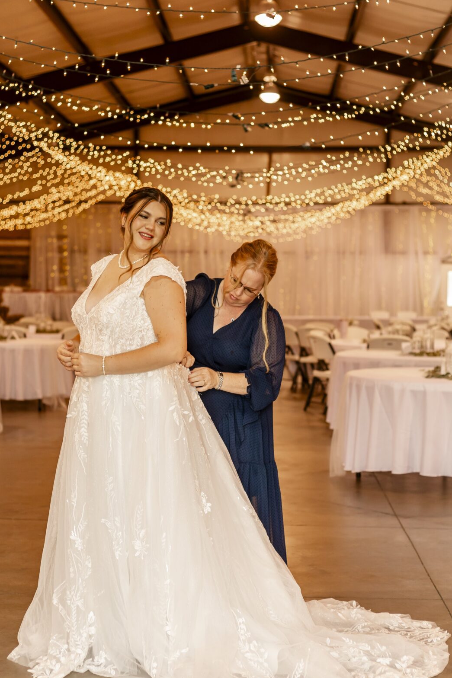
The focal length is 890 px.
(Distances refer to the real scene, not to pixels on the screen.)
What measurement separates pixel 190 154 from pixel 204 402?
1557 centimetres

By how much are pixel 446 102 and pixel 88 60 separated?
220 inches

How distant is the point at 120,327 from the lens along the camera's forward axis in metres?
2.71

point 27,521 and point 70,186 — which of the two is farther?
point 70,186

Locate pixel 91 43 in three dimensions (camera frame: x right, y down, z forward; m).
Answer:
(-1.83, -4.02, 11.99)

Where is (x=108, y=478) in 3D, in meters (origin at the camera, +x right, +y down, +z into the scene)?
(-0.36, 0.43, 2.71)

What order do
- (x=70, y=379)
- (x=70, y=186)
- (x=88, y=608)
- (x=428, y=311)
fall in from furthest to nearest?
(x=428, y=311)
(x=70, y=186)
(x=70, y=379)
(x=88, y=608)

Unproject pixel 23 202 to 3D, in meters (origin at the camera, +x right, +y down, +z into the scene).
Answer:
(-4.05, -2.72, 17.63)

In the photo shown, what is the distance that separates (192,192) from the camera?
17.8 m

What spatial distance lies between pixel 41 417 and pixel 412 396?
4516mm

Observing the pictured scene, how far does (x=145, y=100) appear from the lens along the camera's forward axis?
16.4 metres

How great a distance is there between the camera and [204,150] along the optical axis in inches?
707

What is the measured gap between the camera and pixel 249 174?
17600 mm

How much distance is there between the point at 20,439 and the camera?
24.2 feet

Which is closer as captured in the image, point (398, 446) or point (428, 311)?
point (398, 446)

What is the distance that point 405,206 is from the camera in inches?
687

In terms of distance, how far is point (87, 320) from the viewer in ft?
9.01

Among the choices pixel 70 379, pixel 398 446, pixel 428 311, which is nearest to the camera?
pixel 398 446

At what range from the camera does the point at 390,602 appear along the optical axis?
11.2ft

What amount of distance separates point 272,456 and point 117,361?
0.81 metres

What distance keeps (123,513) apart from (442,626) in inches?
49.8

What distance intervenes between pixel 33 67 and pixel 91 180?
2.31 metres

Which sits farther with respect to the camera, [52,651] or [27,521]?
[27,521]
